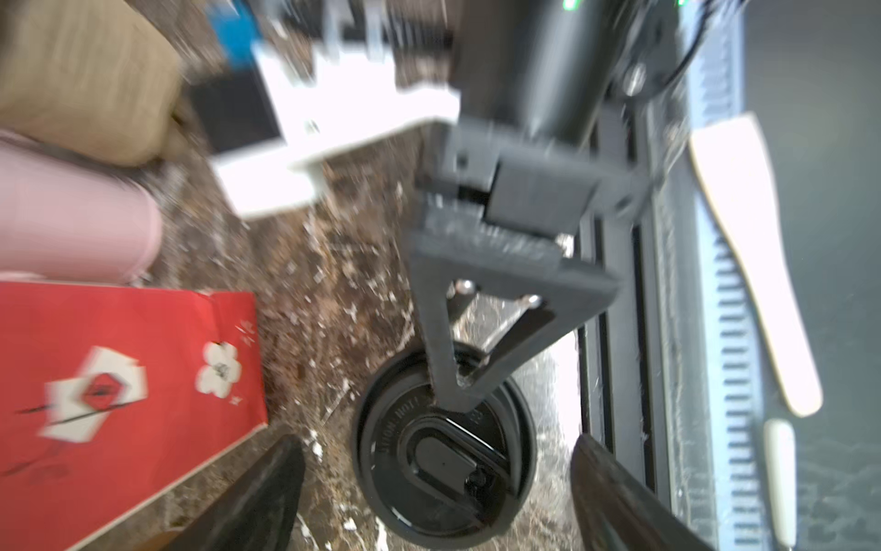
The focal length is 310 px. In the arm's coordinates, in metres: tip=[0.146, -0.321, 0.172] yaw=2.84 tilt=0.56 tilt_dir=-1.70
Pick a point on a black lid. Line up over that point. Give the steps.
Black lid: pixel (445, 476)
Going straight down, the gripper lands at: (445, 410)
Offset right in the picture ≈ -0.001 m
Offset up in the picture ≈ -0.027 m
Picture right, in the arm's axes = (cos(yaw), sin(yaw)) = (cos(2.84), sin(2.84)) = (-0.955, 0.297)
Picture up, in the arm's axes = (-sin(yaw), cos(yaw)) = (-0.297, -0.955)
Move = offset right × picture right + offset up × picture up = -0.001 × (-0.955, 0.297) + (-0.027) × (-0.297, -0.955) = (0.009, 0.025) m
Target = tip + move = (0.146, -0.321) + (0.009, 0.025) = (0.155, -0.296) m
Distance to move = √(0.009² + 0.025²) = 0.027 m
Lined up before the move (within 0.02 m)? 0.027 ≥ 0.02, so no
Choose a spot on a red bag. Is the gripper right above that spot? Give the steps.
Red bag: pixel (119, 381)
Going straight down, the gripper lands at: (445, 410)
Offset right in the picture ≈ -0.165 m
Offset up in the picture ≈ 0.006 m
Picture right, in the arm's axes = (cos(yaw), sin(yaw)) = (cos(2.84), sin(2.84)) = (-0.955, 0.297)
Picture up, in the arm's axes = (-sin(yaw), cos(yaw)) = (-0.297, -0.955)
Move = offset right × picture right + offset up × picture up = -0.165 × (-0.955, 0.297) + 0.006 × (-0.297, -0.955) = (0.156, -0.055) m
Target = tip + move = (0.146, -0.321) + (0.156, -0.055) = (0.302, -0.376) m
Distance to move = √(0.156² + (-0.055)²) = 0.165 m
Lined up (within 0.02 m)? 0.165 ≥ 0.02, so no
